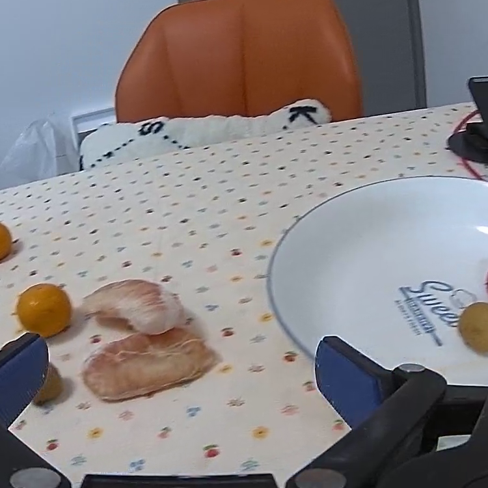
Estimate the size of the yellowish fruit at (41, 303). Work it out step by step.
Real size ≈ 3.6 cm
Edges: (34, 285), (54, 334)
Apparent size = √((54 − 34)² + (334 − 285)²) = 53 px
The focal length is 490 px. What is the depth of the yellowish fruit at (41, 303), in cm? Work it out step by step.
Depth = focal length × real size ÷ apparent size = 490 × 3.6 ÷ 53 = 33.3 cm
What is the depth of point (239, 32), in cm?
85.5
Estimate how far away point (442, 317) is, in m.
0.248
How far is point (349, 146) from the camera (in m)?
0.496
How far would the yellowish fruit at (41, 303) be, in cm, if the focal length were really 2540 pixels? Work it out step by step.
Depth = focal length × real size ÷ apparent size = 2540 × 3.6 ÷ 53 = 172.5 cm
